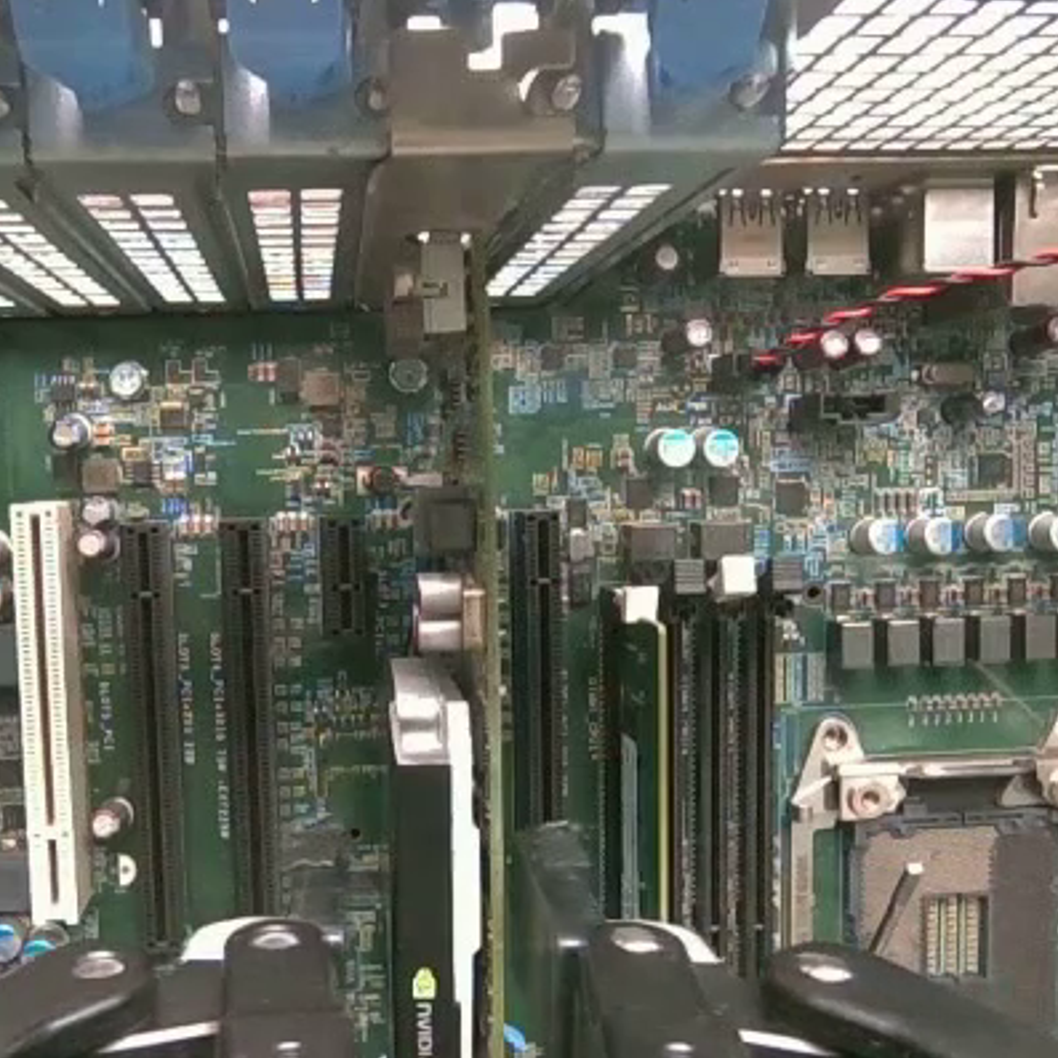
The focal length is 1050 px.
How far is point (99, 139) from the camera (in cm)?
11.1
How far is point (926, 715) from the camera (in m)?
0.233
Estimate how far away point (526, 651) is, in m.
0.224
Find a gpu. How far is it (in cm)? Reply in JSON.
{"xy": [435, 878], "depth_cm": 15.8}
